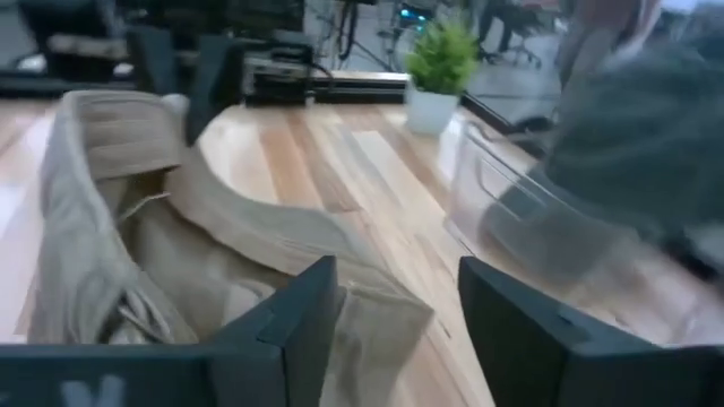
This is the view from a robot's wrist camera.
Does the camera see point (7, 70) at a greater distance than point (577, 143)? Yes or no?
yes
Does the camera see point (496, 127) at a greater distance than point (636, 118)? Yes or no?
yes
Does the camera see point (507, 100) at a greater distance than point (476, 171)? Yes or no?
yes
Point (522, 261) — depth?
33.4 centimeters
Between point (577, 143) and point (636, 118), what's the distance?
4.7 centimeters
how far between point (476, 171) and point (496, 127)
34.8 centimeters
